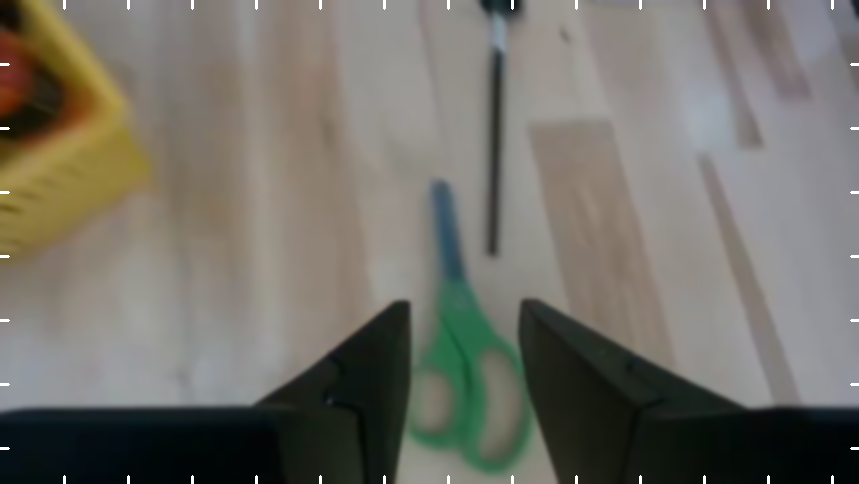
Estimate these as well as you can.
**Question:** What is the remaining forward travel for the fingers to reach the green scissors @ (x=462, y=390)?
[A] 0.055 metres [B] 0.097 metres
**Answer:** [A] 0.055 metres

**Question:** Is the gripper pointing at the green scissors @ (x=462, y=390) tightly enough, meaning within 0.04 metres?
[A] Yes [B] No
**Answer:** [B] No

